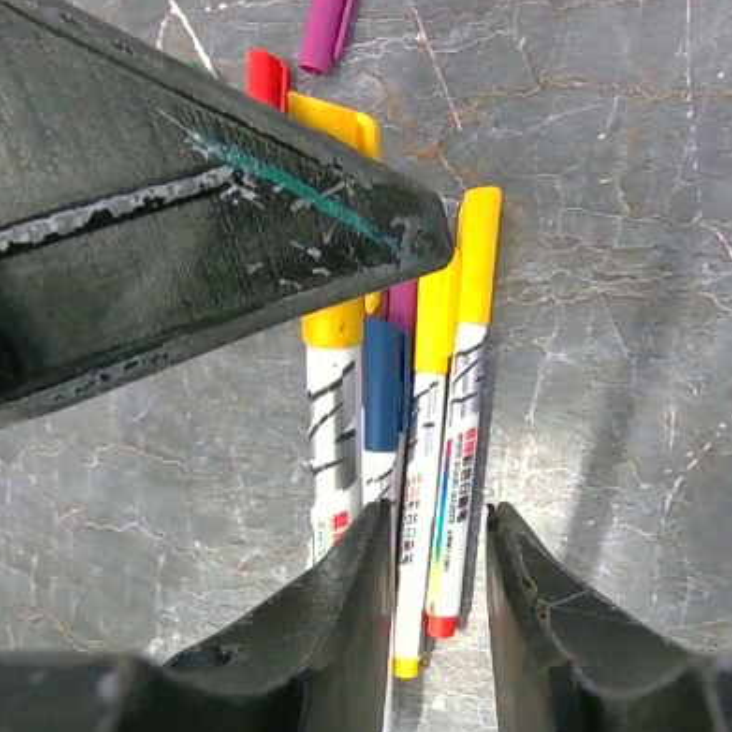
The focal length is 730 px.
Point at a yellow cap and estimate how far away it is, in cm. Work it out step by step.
Position in the image: (482, 203)
Edges: (480, 188), (480, 322)
Span in the image = 322 - 188 = 134 px
Physical span ≈ 4.1 cm
Depth = focal length · physical span / span in the image = 730 · 4.1 / 134 = 22.3 cm
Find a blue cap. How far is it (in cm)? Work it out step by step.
Position in the image: (386, 366)
Edges: (386, 321), (386, 450)
Span in the image = 450 - 321 = 129 px
Physical span ≈ 4.0 cm
Depth = focal length · physical span / span in the image = 730 · 4.0 / 129 = 22.6 cm
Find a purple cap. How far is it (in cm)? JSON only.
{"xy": [324, 40], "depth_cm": 24.6}
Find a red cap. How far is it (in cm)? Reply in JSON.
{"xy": [266, 68], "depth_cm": 25.4}
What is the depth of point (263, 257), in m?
0.11
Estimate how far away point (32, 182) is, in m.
0.10
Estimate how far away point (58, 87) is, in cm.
10.0
